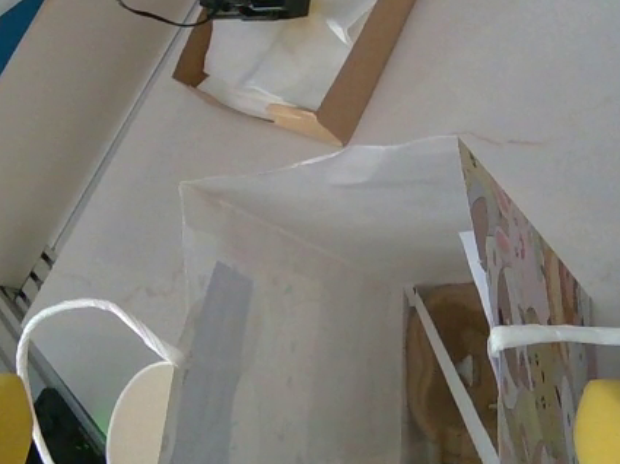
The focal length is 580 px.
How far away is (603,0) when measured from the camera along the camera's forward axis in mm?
434

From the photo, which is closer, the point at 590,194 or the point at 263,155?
the point at 590,194

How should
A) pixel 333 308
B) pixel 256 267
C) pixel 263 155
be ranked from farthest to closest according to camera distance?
1. pixel 263 155
2. pixel 333 308
3. pixel 256 267

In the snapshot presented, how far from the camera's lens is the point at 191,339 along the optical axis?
0.212 m

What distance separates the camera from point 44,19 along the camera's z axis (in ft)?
2.187

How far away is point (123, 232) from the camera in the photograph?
2.151ft

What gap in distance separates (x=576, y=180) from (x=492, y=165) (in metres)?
0.062

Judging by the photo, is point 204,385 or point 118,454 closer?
point 204,385

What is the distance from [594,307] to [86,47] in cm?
64.9

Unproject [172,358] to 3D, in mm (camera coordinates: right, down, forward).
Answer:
(-48, 43, 200)

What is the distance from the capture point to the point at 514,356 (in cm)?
16.2

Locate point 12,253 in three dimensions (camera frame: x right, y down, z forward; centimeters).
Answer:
(-40.6, 2.9, 77.0)

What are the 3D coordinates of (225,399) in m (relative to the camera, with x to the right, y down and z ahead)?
(-0.034, 0.067, 0.234)

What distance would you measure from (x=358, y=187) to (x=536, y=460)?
10.3 cm

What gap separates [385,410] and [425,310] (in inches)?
2.88

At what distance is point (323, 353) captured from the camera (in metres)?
0.308

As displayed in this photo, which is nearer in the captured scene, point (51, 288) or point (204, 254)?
point (204, 254)

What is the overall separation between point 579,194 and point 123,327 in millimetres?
458

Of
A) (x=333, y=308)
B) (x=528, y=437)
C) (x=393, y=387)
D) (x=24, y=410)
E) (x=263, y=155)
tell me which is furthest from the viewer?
(x=263, y=155)

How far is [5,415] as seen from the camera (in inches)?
3.44

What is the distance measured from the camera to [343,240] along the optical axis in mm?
281

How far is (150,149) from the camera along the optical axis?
671 mm

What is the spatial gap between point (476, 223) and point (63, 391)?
59.8 centimetres
